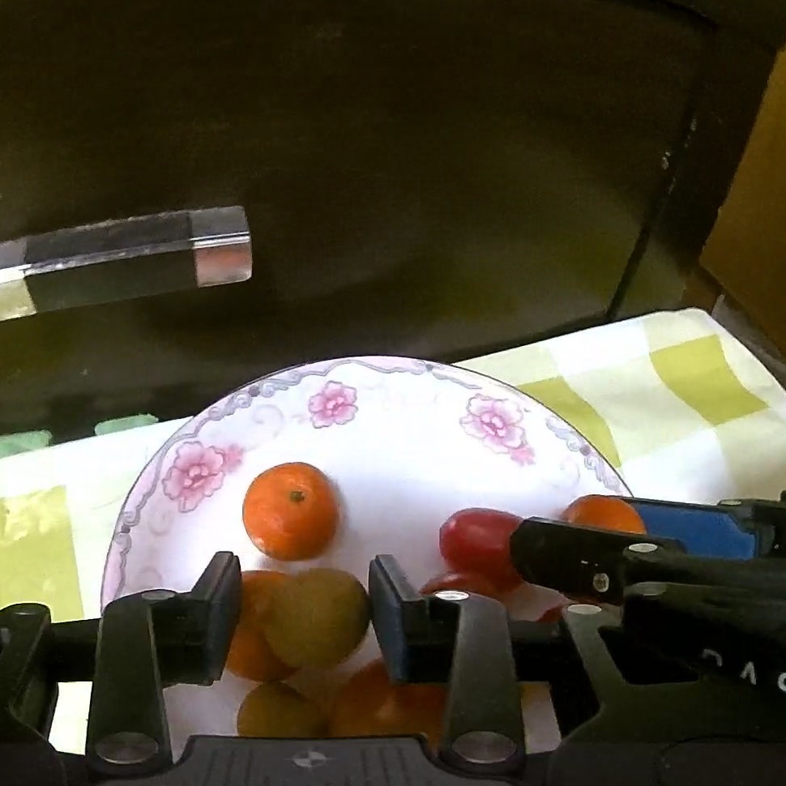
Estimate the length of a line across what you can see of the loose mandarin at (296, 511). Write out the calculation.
Physical size ≈ 3.3 cm
Endpoints: (241, 511), (340, 511)
Size in pixels = 340 − 241 = 99 px
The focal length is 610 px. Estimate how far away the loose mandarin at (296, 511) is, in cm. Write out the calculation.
Distance from the camera = focal length × physical size / size in pixels = 610 × 3.3 / 99 = 20.3 cm
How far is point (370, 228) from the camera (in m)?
0.21
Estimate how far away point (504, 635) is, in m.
0.09
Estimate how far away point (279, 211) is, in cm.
19.8
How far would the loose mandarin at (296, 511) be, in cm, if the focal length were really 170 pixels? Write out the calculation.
Distance from the camera = focal length × physical size / size in pixels = 170 × 3.3 / 99 = 5.7 cm
